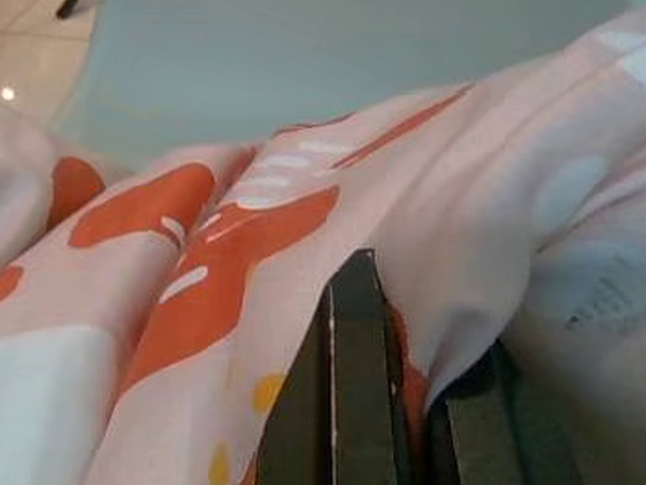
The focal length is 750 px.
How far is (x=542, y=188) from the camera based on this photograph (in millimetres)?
84

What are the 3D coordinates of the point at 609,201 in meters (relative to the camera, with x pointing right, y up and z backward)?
(0.033, 0.005, -0.086)

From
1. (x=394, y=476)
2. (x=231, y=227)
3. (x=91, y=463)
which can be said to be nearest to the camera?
(x=394, y=476)

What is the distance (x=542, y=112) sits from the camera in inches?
3.46

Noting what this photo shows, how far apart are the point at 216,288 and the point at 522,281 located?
65 mm

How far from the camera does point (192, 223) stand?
0.17m

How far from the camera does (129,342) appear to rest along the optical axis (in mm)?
142

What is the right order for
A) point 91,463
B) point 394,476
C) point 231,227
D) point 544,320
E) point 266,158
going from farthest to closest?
point 266,158
point 231,227
point 91,463
point 544,320
point 394,476

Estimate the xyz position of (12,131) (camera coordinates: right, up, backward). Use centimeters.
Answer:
(-10.2, 3.7, -24.6)

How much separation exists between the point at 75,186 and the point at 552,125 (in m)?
0.17

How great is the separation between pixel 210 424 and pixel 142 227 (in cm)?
6.8

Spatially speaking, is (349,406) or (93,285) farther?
(93,285)

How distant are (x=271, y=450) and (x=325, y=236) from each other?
51 mm

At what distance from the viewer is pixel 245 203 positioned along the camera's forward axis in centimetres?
15.8

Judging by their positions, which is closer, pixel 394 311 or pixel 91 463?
pixel 394 311

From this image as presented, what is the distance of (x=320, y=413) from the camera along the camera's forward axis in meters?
0.07

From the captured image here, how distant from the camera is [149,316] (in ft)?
0.49

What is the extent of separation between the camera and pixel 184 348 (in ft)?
0.40

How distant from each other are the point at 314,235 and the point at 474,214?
46 mm

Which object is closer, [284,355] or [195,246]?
[284,355]

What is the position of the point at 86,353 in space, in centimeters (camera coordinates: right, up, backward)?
(-4.2, -2.0, -13.7)

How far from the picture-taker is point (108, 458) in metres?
0.12

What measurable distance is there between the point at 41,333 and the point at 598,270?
98 millimetres
